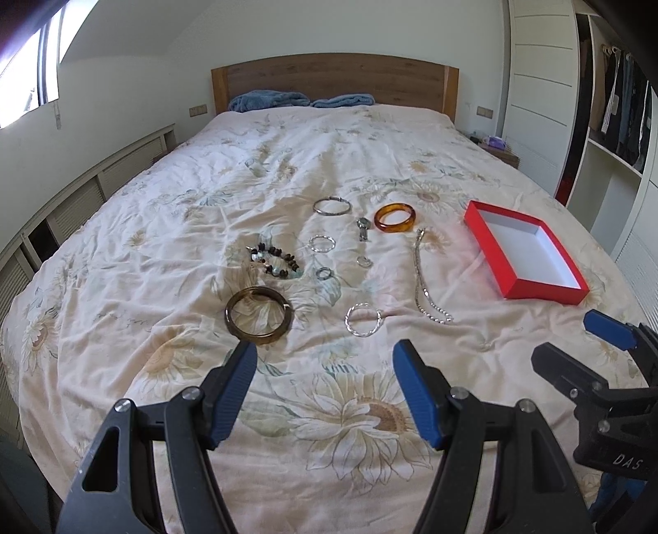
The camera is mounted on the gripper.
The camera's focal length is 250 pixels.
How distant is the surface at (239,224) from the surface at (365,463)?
0.372 metres
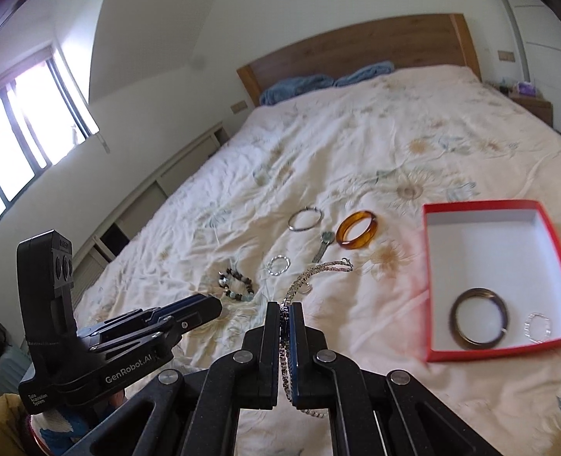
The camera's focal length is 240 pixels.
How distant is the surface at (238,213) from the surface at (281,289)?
0.280 metres
